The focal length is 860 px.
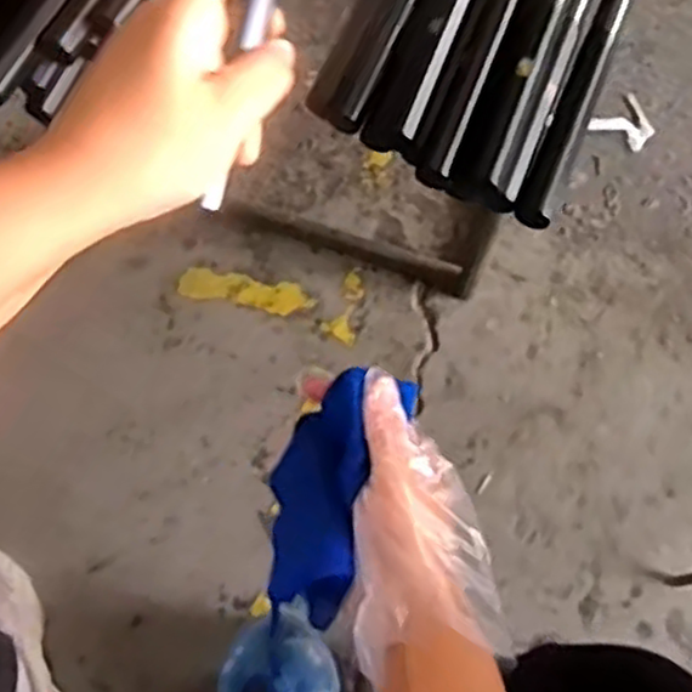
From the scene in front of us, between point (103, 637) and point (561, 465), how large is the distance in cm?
49.4

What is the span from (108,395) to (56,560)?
17.8cm

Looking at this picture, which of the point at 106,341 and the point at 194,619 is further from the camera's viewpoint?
the point at 106,341

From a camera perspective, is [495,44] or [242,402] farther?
[242,402]

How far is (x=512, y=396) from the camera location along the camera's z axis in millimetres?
958

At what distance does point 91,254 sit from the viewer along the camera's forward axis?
3.315ft

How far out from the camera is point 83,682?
0.858 meters

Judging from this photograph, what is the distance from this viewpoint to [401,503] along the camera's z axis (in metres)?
0.421

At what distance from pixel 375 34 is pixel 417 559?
0.909 feet

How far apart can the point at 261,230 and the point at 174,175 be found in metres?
0.741

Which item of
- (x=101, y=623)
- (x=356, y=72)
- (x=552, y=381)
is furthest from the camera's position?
(x=552, y=381)

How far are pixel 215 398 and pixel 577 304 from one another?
0.421 m

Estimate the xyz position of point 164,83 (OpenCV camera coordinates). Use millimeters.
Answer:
(-63, -91, 286)

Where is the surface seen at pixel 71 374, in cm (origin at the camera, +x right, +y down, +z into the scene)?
(-31.0, 3.0, 95.7)

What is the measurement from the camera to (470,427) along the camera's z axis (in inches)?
37.32

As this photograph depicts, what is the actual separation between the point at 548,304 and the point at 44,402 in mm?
574

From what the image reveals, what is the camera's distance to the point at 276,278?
1.010 m

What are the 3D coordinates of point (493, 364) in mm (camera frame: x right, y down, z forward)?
(160, 17, 972)

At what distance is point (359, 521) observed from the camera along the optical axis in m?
0.424

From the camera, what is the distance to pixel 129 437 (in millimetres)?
934

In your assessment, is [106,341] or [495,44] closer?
[495,44]

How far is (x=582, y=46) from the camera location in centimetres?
48.2

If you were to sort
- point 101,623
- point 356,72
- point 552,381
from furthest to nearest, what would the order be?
1. point 552,381
2. point 101,623
3. point 356,72
